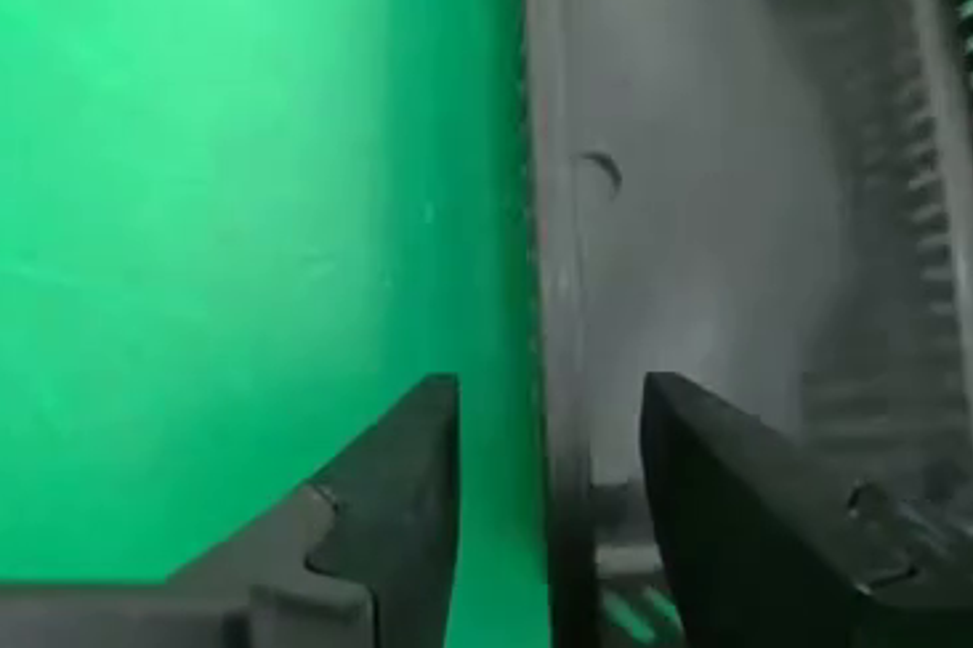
Q1. Which way, and how far, should the hand shift sideways to be centered on the lone black basket @ (756, 176)? Give it in cm.
A1. Right: 4.2cm

Q2. what depth is the lone black basket @ (756, 176) at
Give it in cm.
A2. Around 15.5cm

Q3. Which one, up or down in the camera frame, makes the tool point straight at the lone black basket @ (756, 176)?
A3. Up

